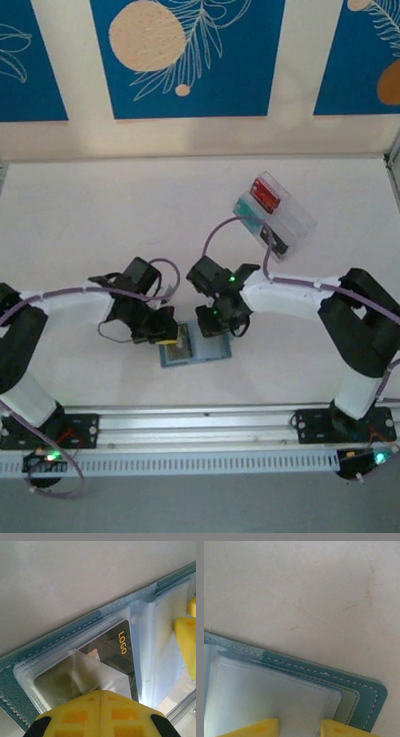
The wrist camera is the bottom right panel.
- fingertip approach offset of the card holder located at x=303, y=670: 1 centimetre
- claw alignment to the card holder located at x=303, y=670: 0 centimetres to the right, 3 centimetres up
